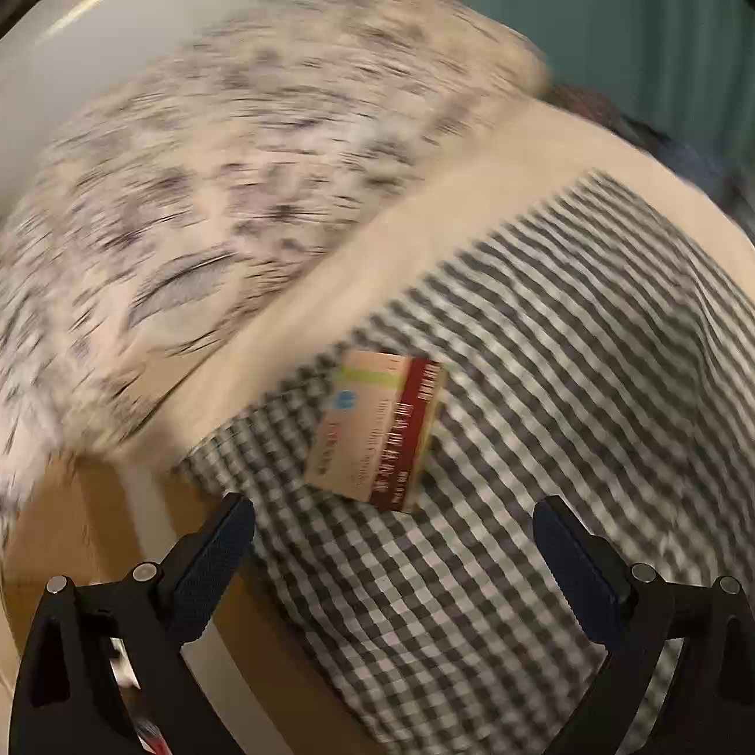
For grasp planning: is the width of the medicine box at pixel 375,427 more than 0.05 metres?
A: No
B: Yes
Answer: B
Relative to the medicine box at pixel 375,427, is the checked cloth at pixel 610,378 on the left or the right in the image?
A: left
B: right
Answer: B
